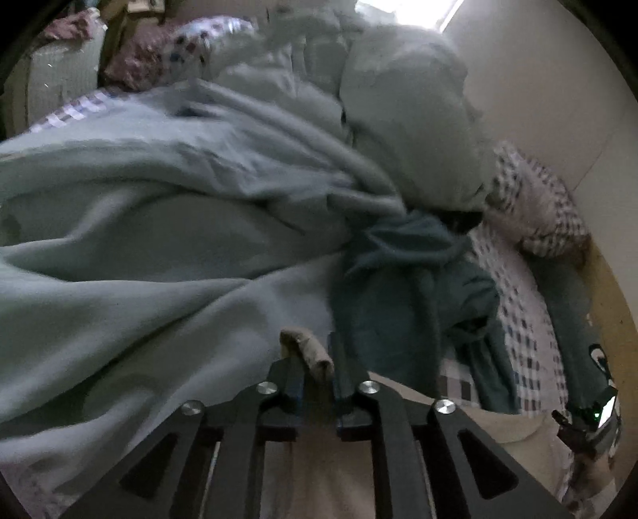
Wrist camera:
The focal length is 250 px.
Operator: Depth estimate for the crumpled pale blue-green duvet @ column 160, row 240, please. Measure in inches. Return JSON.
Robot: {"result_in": 5.0}
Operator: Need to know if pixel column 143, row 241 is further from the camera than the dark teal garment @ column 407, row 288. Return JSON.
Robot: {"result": false}
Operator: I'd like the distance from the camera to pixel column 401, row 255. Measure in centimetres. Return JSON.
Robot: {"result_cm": 17.6}
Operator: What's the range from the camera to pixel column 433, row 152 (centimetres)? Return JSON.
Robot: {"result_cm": 25.4}
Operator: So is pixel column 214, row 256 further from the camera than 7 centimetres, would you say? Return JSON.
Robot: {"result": true}
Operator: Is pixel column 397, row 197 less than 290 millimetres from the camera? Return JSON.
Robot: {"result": true}
